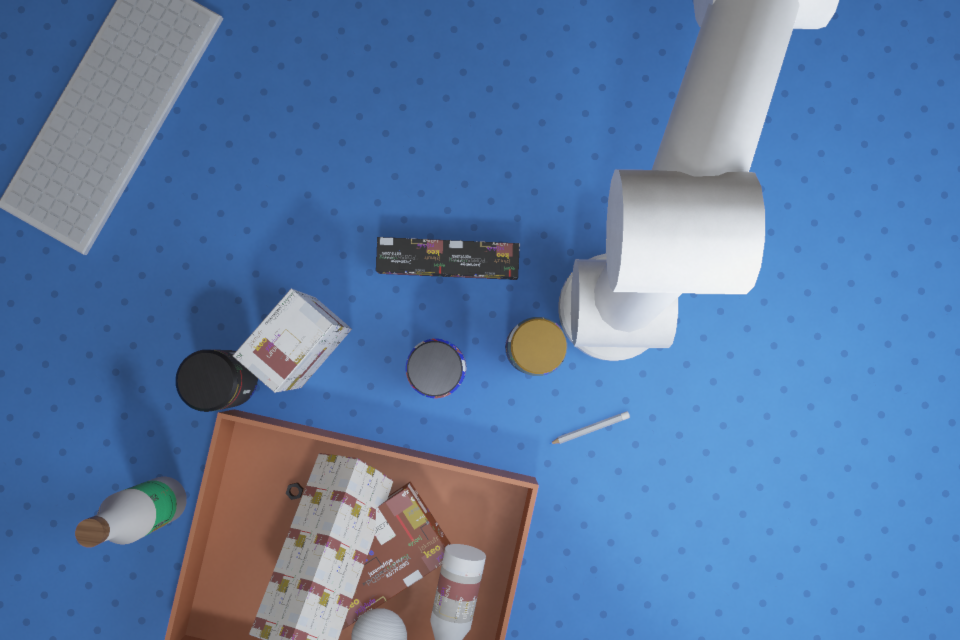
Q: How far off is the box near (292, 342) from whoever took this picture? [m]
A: about 1.07 m
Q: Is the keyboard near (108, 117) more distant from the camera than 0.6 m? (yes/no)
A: yes
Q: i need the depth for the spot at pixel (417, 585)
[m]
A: about 1.21 m
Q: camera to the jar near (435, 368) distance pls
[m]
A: about 1.11 m
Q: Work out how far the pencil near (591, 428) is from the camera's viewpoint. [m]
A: about 1.21 m
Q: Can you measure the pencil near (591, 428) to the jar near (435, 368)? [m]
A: about 0.24 m
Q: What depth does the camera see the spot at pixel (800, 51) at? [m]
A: about 1.24 m
